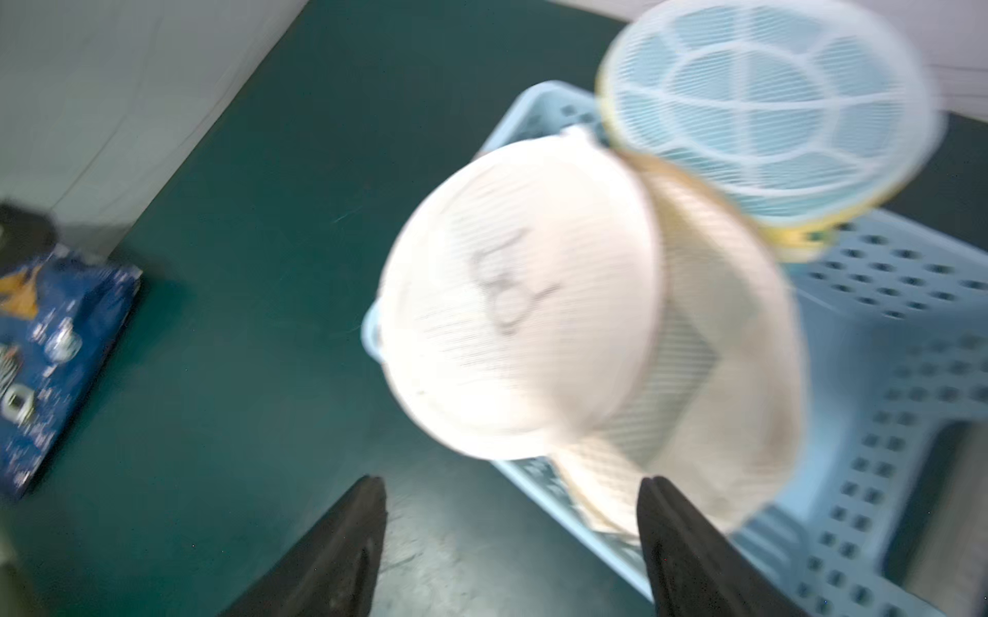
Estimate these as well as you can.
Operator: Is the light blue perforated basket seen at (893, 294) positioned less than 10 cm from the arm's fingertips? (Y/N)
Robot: N
